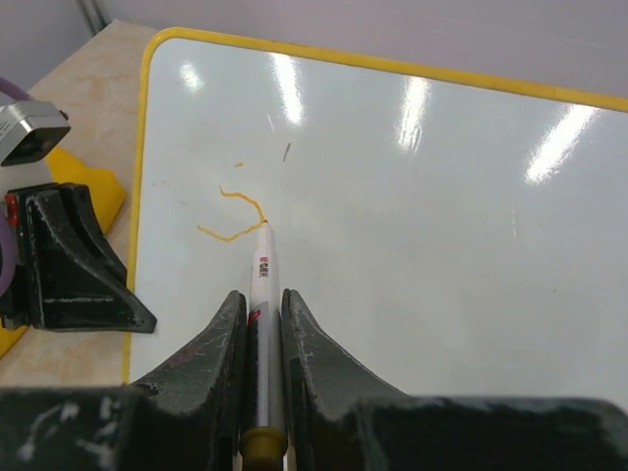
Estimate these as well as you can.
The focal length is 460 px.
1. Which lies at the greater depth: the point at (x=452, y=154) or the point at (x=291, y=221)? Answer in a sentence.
In terms of distance to the camera, between the point at (x=452, y=154) and the point at (x=291, y=221) the larger belongs to the point at (x=291, y=221).
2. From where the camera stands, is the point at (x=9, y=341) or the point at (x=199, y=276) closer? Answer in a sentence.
Between the point at (x=199, y=276) and the point at (x=9, y=341), the nearer to the camera turns out to be the point at (x=199, y=276).
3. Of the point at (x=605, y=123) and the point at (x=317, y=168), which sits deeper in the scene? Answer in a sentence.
Checking the point at (x=605, y=123) against the point at (x=317, y=168), the farther from the camera turns out to be the point at (x=317, y=168).
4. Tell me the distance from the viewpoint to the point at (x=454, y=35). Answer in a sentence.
From where the picture was taken, the point at (x=454, y=35) is about 55.1 cm away.
